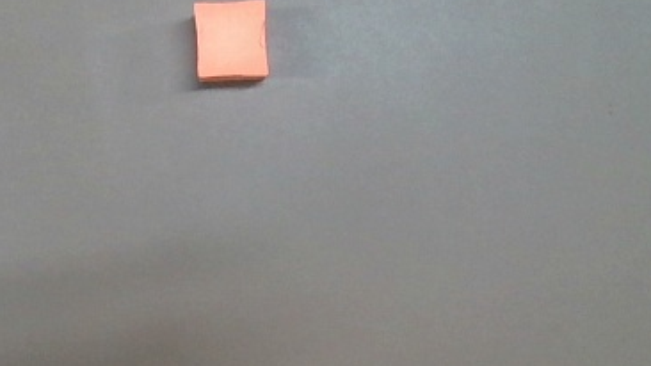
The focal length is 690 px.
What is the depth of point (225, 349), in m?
0.669
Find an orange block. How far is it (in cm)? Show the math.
Pixel: (230, 27)
Edge pixels: (230, 3), (232, 81)
Apparent span = √((232 - 230)² + (81 - 3)²) = 78 px
Physical span ≈ 6.5 cm
Depth = focal length · physical span / apparent span = 690 · 6.5 / 78 = 57.5 cm
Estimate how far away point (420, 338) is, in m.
0.662
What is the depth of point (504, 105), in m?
0.628
